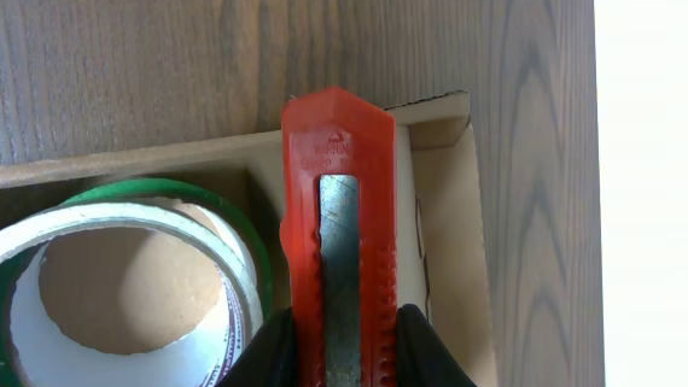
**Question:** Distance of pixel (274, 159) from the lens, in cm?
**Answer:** 21.2 cm.

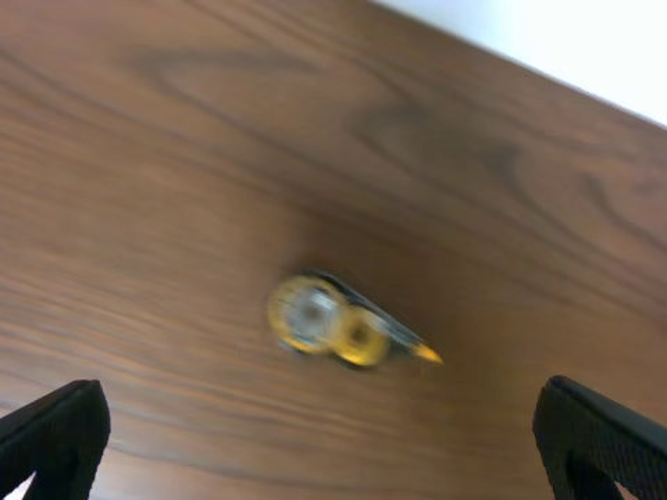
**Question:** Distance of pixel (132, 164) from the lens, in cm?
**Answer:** 24.4 cm.

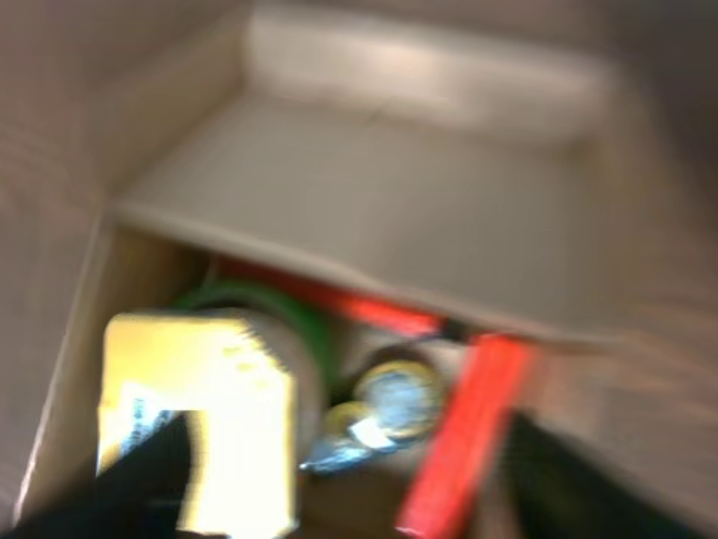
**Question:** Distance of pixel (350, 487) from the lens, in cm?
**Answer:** 26.7 cm.

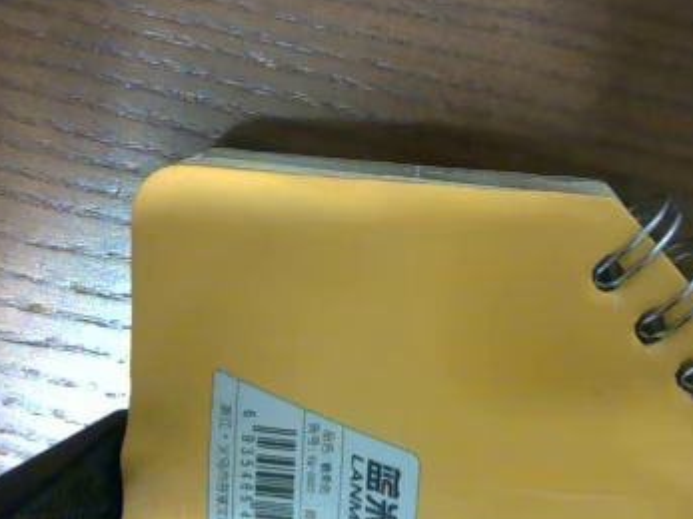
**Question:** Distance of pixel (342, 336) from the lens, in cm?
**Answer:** 7.7 cm.

